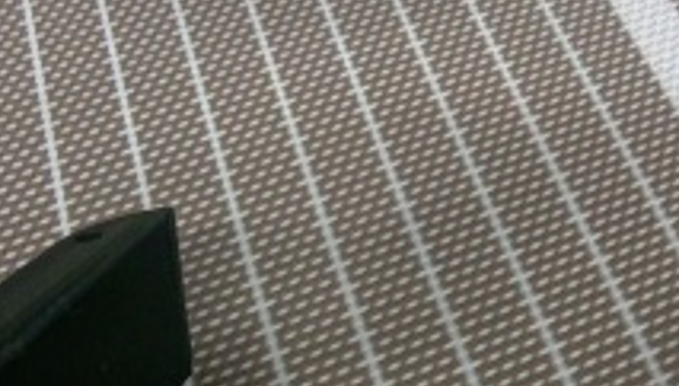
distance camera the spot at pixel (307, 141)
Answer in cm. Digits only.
11.9
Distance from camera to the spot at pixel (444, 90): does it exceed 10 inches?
No
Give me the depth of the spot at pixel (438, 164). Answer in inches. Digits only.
4.5
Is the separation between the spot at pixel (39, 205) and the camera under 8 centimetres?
No
